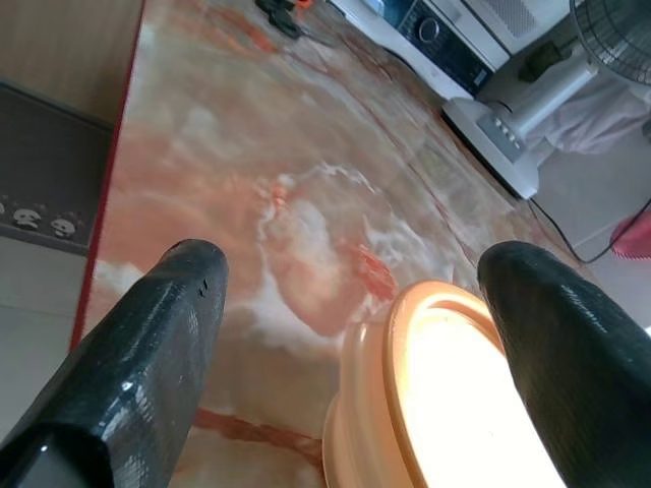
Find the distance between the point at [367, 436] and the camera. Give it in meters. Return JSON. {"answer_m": 0.122}
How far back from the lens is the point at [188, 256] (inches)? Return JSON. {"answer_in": 3.5}
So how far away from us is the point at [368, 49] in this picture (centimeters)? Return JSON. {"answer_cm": 70.2}
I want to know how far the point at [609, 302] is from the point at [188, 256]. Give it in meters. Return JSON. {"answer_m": 0.082}
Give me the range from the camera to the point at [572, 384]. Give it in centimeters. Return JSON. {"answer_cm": 6.7}
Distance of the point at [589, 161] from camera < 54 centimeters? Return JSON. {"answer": false}
